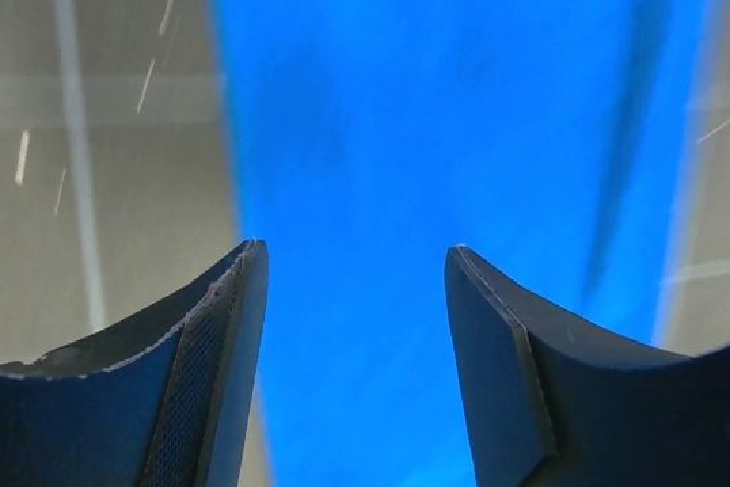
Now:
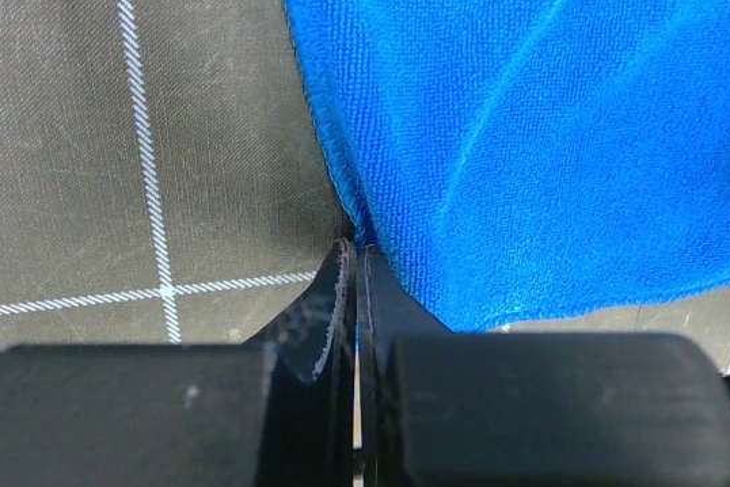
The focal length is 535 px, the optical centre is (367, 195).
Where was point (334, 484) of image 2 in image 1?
on the gripper
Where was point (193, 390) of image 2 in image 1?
on the gripper
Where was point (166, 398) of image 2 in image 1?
on the gripper
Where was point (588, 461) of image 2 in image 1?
on the gripper
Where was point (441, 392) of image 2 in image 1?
on the gripper
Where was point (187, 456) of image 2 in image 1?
on the gripper
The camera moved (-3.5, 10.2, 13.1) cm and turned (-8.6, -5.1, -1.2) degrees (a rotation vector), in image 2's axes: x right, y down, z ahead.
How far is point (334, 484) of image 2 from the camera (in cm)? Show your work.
Same point in image 1: it moves with the camera, so can't triangulate
Estimated depth ≈ 7.4 cm
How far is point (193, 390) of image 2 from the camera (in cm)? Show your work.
Same point in image 1: it moves with the camera, so can't triangulate
Estimated depth ≈ 3.3 cm
